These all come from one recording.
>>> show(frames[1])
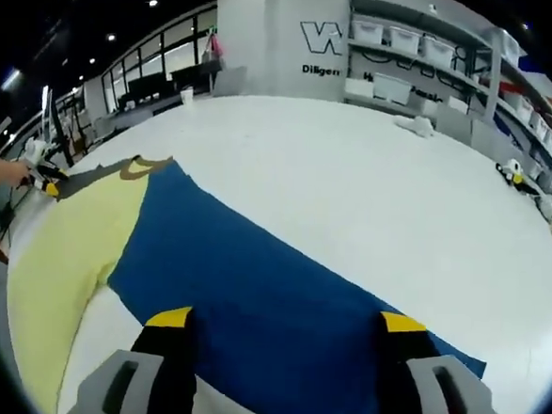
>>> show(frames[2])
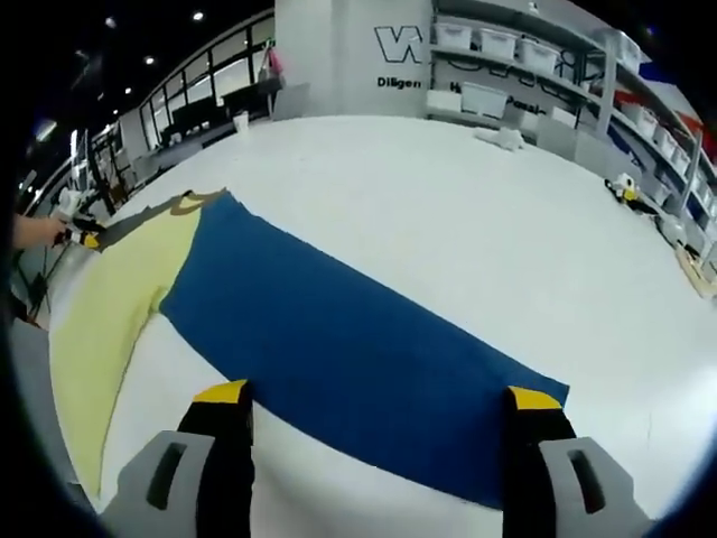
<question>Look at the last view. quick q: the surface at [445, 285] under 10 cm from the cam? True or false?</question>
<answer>False.</answer>
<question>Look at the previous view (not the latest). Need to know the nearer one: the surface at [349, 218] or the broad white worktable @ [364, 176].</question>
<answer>surface at [349, 218]</answer>
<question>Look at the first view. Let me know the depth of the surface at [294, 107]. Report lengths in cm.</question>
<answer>60.3</answer>
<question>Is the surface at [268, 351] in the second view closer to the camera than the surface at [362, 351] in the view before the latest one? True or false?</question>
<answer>False.</answer>
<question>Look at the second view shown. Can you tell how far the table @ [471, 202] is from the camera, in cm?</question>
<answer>26.5</answer>
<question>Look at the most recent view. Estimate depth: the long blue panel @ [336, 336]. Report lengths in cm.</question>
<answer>14.4</answer>
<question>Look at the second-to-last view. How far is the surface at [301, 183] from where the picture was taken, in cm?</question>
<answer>23.4</answer>
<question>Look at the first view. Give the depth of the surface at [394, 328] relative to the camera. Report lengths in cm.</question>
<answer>7.7</answer>
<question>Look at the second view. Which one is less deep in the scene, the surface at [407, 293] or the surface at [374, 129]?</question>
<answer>surface at [407, 293]</answer>
